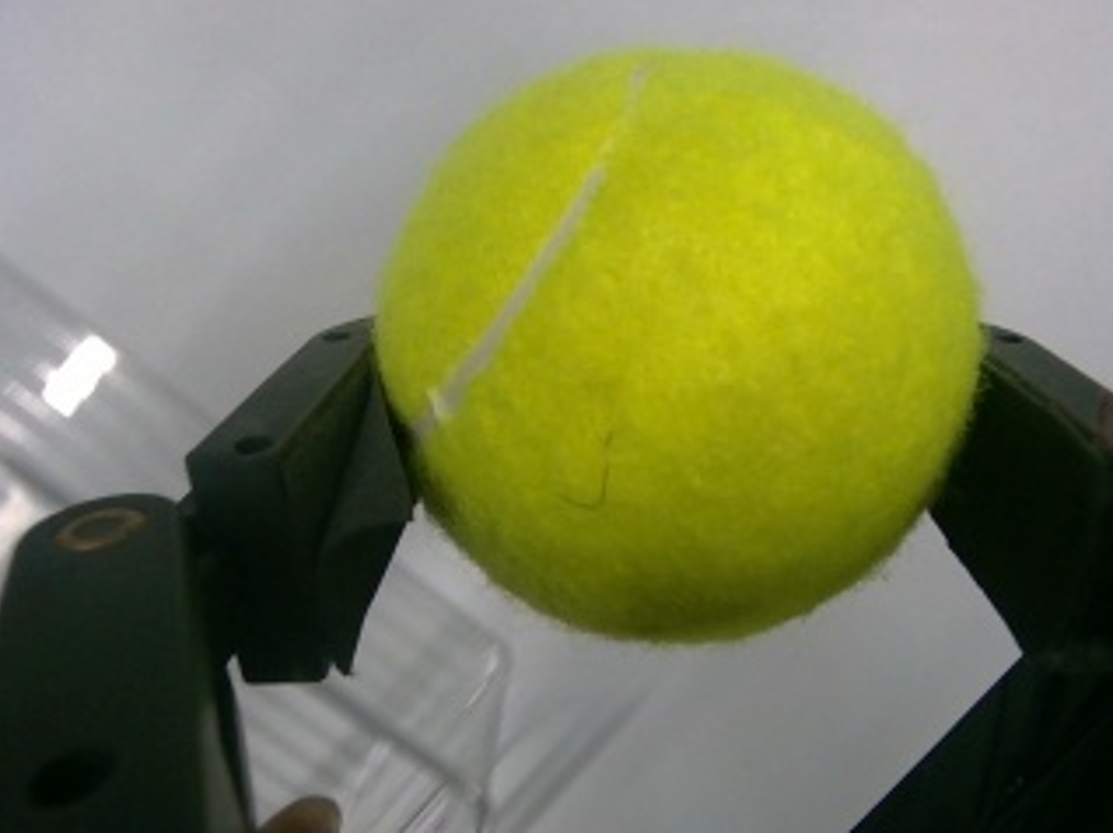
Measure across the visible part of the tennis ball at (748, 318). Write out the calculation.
Real size ≈ 6.0 cm
Edges: (409, 436), (962, 245)
Size in the image = √((962 − 409)² + (436 − 245)²) = 585 px
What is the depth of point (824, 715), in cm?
24.6
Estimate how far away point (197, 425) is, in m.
0.219
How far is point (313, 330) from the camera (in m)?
0.217
